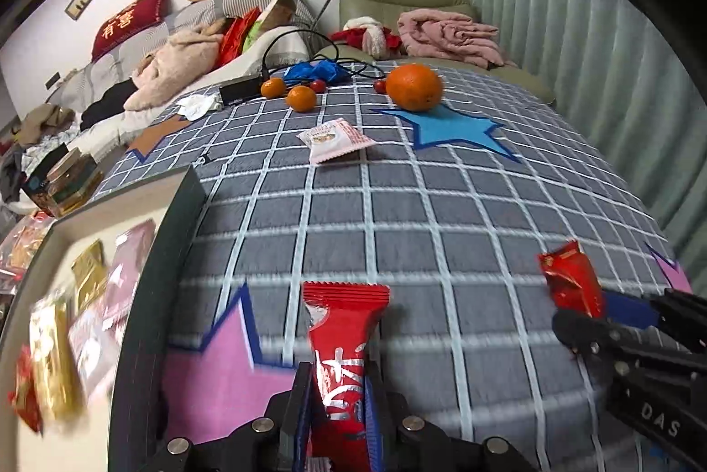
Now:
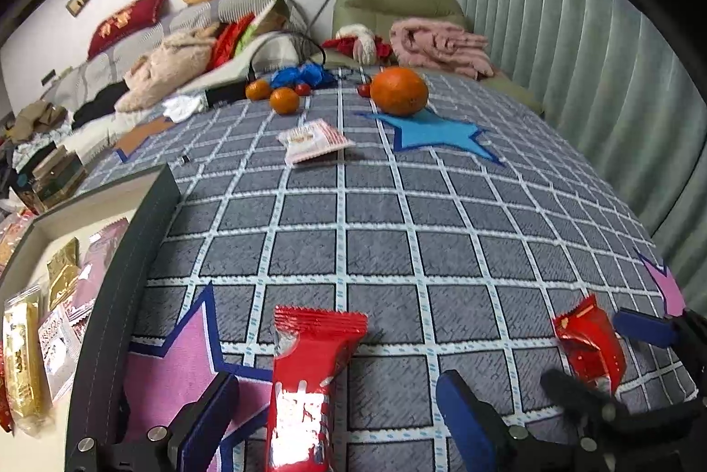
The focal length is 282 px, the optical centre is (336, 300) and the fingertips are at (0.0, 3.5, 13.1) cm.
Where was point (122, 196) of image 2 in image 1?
[147, 197]
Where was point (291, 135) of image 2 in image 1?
[313, 134]
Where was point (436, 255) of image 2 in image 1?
[459, 253]
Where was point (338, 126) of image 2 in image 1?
[358, 124]
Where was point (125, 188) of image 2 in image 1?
[149, 190]
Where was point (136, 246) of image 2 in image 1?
[168, 247]
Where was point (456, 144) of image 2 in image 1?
[472, 140]
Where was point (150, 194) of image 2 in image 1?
[178, 195]
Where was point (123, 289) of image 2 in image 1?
[159, 290]
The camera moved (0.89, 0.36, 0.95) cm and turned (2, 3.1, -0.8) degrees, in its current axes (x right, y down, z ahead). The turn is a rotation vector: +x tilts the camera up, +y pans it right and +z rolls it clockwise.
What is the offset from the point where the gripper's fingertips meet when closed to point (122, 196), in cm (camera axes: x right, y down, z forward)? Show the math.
Same point in image 1: (147, 197)
Lens distortion: too large to triangulate
Depth ~ 17.6 cm
Right of the camera ~ -18.3 cm
Down from the camera ~ -8.9 cm
From the fingertips = (right, down, depth) - fingertips = (-18.3, -8.9, 17.6) - (0.0, 3.5, 13.1) = (-18.3, -12.4, 4.5) cm
Would the fingertips close on that exact spot? no
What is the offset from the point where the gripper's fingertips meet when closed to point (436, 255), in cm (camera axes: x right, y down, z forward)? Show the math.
Same point in image 1: (459, 253)
Lens distortion: too large to triangulate
Depth ~ 15.4 cm
Right of the camera ~ 5.8 cm
Down from the camera ~ -2.6 cm
From the fingertips = (right, down, depth) - fingertips = (5.8, -2.6, 15.4) - (0.0, 3.5, 13.1) = (5.8, -6.1, 2.3) cm
Would the fingertips close on that exact spot? no
